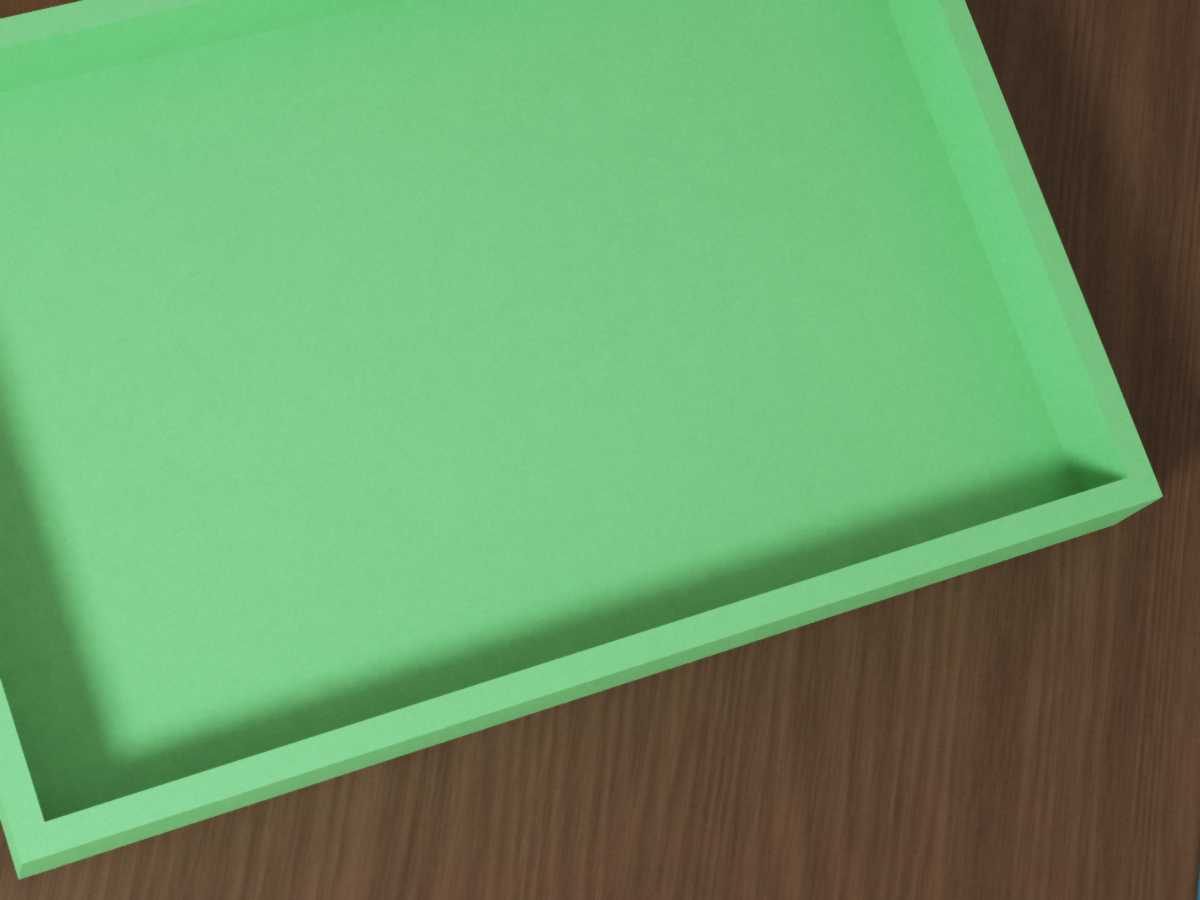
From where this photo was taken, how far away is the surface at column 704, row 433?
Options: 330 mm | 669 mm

669 mm

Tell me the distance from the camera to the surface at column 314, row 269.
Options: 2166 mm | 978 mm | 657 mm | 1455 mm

657 mm

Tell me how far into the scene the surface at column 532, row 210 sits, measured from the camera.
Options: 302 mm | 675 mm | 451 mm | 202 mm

675 mm

